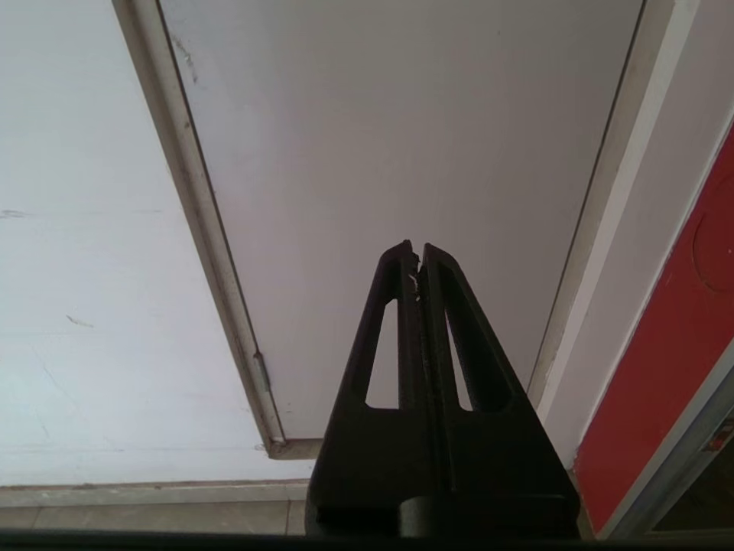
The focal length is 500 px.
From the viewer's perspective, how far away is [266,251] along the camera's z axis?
73.2cm

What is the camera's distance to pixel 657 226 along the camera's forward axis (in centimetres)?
66.4

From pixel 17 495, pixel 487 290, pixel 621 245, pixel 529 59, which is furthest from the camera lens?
pixel 17 495

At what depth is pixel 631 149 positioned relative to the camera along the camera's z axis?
0.614 m

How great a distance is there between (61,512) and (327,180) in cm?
110.7

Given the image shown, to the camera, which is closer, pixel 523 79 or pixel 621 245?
pixel 523 79

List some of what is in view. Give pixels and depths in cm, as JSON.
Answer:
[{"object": "floor skirting", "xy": [74, 497], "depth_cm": 117.1}]

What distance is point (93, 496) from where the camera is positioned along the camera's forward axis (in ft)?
3.842

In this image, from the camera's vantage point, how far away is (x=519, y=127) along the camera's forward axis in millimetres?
609

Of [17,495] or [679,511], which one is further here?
[17,495]

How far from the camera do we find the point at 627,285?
736 millimetres

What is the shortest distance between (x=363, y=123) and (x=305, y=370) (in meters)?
0.490

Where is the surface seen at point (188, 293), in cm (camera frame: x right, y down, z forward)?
(-26.7, 2.6, 74.7)

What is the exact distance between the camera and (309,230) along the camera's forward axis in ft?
2.324

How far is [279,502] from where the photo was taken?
3.870 feet

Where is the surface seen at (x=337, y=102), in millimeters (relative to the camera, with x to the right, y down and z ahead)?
(-34, -203, 584)

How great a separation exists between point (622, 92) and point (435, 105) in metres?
0.221

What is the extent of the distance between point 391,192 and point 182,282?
33.2cm
